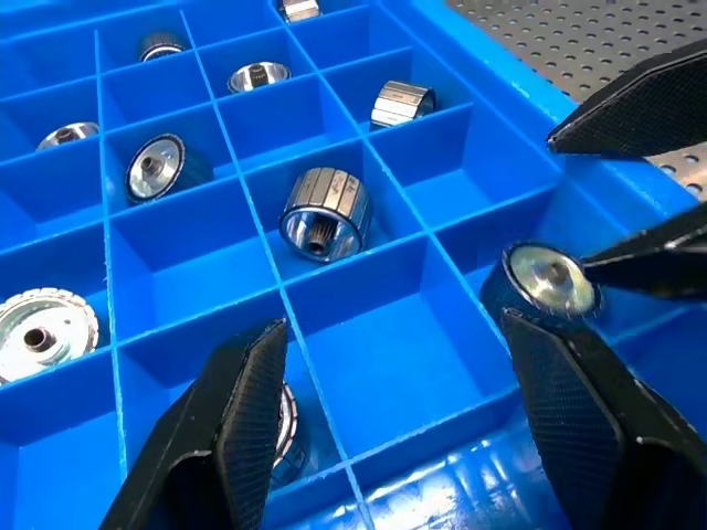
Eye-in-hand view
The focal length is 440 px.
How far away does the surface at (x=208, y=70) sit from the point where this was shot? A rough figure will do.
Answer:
Approximately 0.23 metres
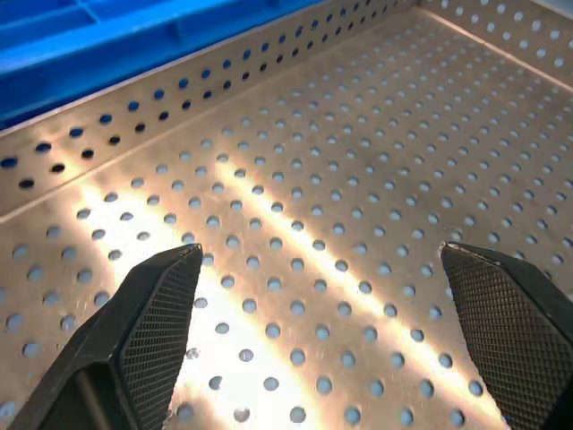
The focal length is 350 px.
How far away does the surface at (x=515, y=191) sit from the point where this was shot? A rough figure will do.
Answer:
Approximately 0.23 metres
